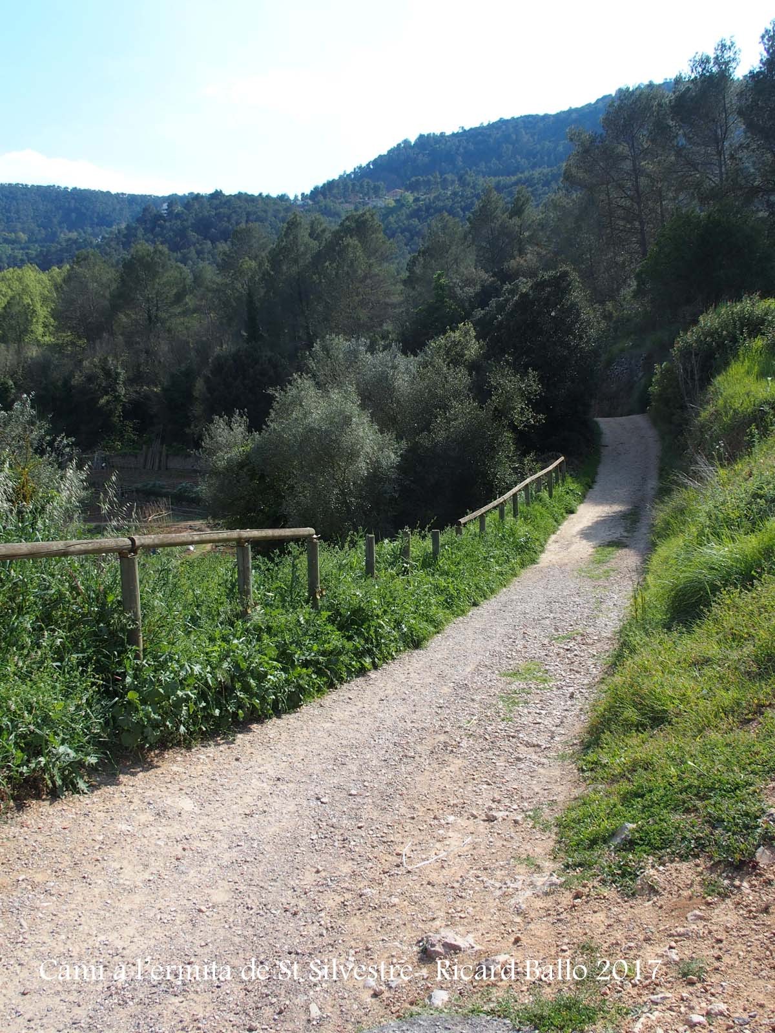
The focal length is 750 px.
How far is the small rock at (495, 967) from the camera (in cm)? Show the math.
Edges: (477, 979), (503, 954)
True span ≈ 15.8 cm
Apparent span = √((503 - 477)² + (979 - 954)²) = 36 px
Distance = focal length · true span / apparent span = 750 · 15.8 / 36 = 329.2 cm
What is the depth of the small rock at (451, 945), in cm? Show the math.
Edges: (419, 950), (472, 937)
True span ≈ 25.1 cm
Apparent span = √((472 - 419)² + (950 - 937)²) = 55 px
Distance = focal length · true span / apparent span = 750 · 25.1 / 55 = 342.3 cm
